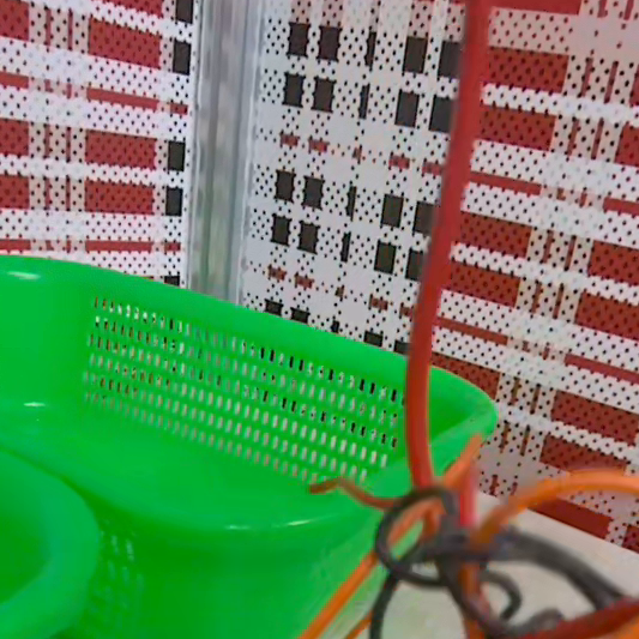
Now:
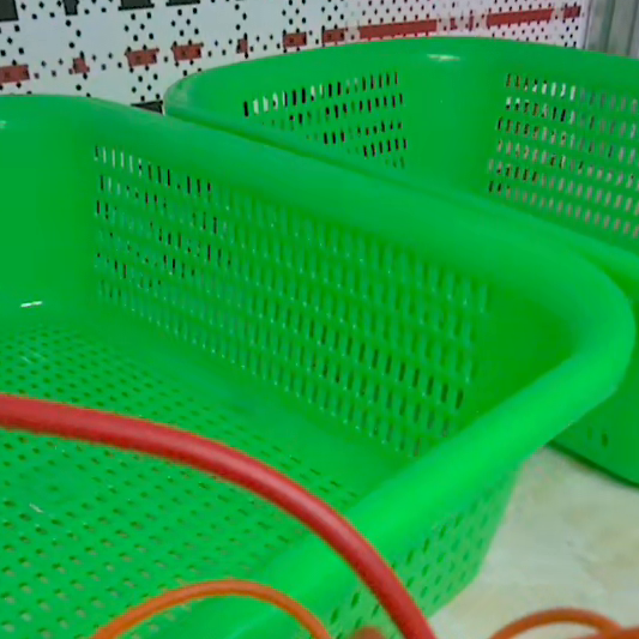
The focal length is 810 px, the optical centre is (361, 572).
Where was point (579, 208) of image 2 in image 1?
[169, 420]
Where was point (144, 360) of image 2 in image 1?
out of view
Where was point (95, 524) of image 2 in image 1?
out of view
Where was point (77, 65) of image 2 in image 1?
out of view
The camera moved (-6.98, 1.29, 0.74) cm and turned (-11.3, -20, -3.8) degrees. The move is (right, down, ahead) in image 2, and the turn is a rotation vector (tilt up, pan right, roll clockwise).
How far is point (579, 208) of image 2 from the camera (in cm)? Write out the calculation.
Same point in image 1: (169, 420)
Lens distortion: small, but non-square pixels can throw off triangulation
Depth by eye ≈ 52.5 cm
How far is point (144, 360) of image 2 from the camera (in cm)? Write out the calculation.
Same point in image 1: out of view, so can't triangulate
Depth by eye ≈ 40.1 cm
